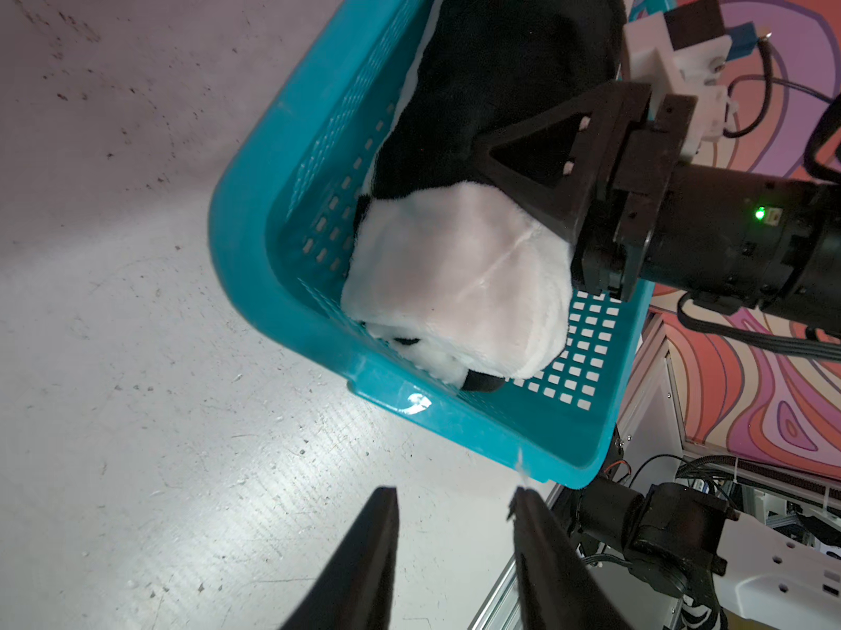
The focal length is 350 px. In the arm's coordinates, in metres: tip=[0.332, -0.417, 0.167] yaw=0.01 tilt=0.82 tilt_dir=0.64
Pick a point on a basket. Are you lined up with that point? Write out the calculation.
Basket: pixel (285, 195)
Going straight down, the gripper lands at: (287, 396)
Error right in the image ≈ -0.027 m
Error up in the image ≈ 0.084 m
Image right, in the arm's axes = (cos(yaw), sin(yaw)) = (cos(0.01), sin(0.01)) = (1.000, 0.010)
Image up, in the arm's axes = (-sin(yaw), cos(yaw)) = (-0.010, 1.000)
Move = error right · image right + error up · image up = -0.027 · (1.000, 0.010) + 0.084 · (-0.010, 1.000) = (-0.028, 0.084) m
Goal = tip + move = (0.332, -0.417) + (-0.028, 0.084) = (0.304, -0.333) m
Distance to move = √((-0.028)² + 0.084²) = 0.089 m
Lined up (within 0.02 m)? 0.089 ≥ 0.02, so no
